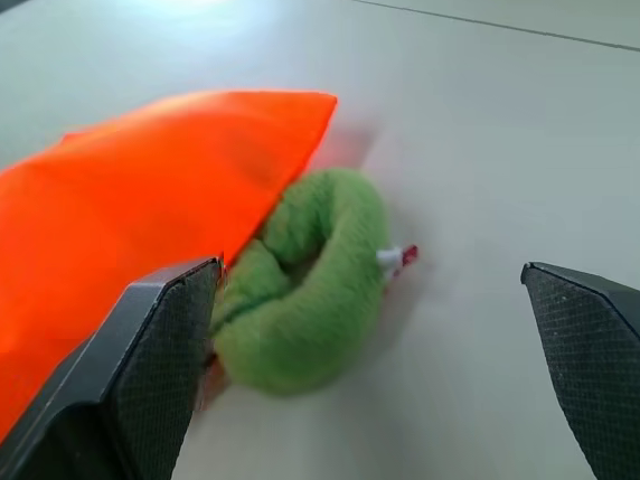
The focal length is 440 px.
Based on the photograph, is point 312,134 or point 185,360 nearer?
point 185,360

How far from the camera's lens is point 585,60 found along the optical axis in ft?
0.621

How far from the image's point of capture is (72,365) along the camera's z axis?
0.060 m

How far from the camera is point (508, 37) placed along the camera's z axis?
0.216 metres

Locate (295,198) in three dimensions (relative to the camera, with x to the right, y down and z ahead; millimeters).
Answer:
(-8, -15, 156)

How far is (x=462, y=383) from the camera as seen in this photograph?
0.374 ft

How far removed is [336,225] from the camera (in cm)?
14.4

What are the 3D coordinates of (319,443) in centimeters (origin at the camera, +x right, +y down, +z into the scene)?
(0.0, 5.4, 11.5)

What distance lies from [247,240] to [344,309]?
0.043 meters

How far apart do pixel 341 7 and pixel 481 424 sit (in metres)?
0.274

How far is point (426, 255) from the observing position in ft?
0.469

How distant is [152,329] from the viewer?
67mm

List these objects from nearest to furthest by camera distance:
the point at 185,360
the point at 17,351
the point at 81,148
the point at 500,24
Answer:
the point at 185,360 < the point at 17,351 < the point at 81,148 < the point at 500,24

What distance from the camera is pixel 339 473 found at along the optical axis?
0.359 feet

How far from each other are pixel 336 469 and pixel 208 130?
123mm

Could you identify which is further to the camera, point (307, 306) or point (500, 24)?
point (500, 24)

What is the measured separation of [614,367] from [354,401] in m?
0.068
